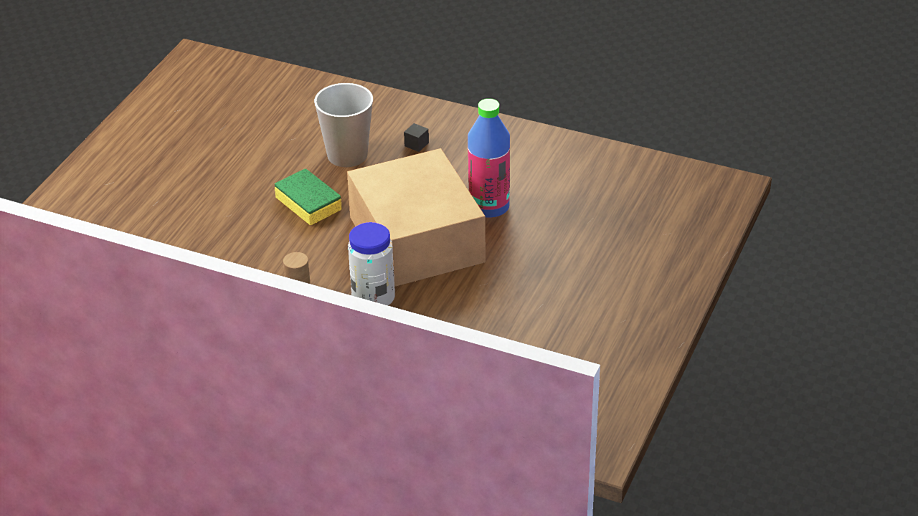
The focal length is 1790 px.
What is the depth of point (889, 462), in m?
3.244
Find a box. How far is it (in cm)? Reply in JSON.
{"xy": [420, 214], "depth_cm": 256.0}
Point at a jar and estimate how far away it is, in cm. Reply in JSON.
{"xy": [371, 263], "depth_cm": 247.3}
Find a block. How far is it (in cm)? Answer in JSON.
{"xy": [416, 137], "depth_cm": 280.5}
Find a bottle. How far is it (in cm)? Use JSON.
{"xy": [489, 160], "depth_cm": 262.4}
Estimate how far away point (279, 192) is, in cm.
271.7
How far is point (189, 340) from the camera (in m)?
2.163
